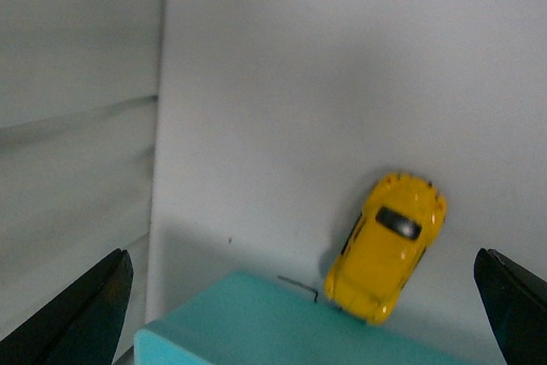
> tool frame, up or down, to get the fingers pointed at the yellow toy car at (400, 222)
down
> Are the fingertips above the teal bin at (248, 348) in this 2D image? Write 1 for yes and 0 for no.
1
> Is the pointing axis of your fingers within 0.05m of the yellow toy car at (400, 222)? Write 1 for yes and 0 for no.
0
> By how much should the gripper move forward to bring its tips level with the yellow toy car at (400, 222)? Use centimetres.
11.8cm
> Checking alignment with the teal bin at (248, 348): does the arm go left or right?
left
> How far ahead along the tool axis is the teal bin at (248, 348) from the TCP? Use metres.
0.093m
